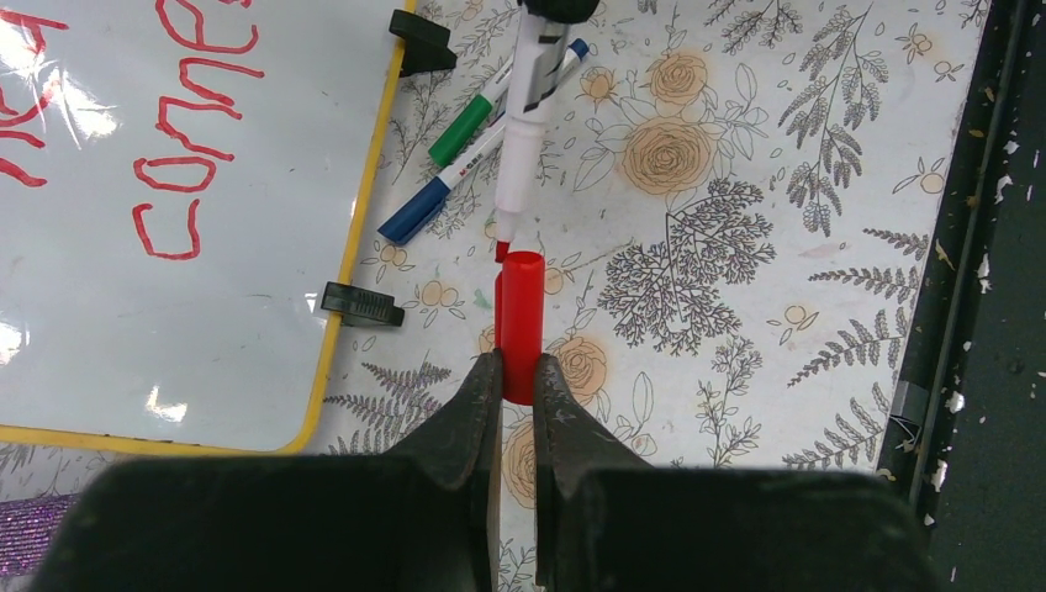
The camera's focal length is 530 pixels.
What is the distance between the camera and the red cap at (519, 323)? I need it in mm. Roughly 135 mm
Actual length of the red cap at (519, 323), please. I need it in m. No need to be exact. Roughly 0.04 m
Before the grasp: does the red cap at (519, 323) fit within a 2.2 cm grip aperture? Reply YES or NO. YES
